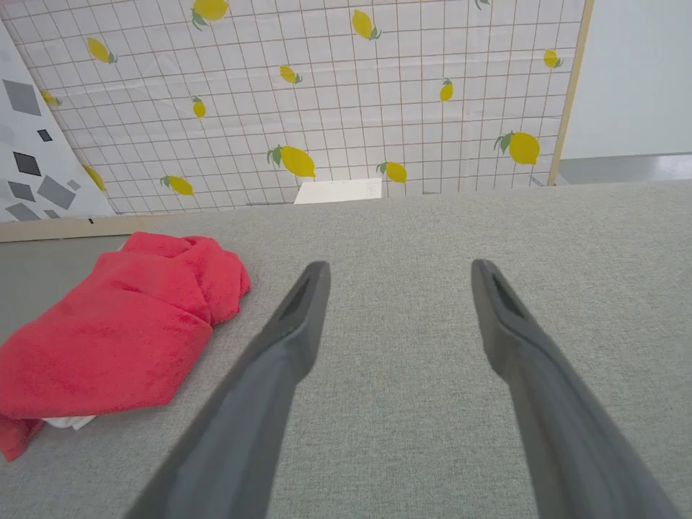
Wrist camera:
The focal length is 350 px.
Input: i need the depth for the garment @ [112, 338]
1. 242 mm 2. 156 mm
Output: 1
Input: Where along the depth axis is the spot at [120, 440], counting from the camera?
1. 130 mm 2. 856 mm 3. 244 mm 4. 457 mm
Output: 3
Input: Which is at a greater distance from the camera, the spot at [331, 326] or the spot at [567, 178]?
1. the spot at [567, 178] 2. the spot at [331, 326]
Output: 1
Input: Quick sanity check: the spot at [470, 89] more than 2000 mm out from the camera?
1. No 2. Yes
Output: 1
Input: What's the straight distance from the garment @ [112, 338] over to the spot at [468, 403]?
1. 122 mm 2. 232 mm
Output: 2
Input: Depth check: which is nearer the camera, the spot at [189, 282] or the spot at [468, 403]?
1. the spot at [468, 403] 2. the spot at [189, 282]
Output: 1
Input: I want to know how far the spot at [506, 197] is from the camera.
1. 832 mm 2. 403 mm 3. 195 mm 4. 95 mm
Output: 2
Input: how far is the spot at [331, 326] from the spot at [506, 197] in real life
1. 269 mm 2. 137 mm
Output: 1
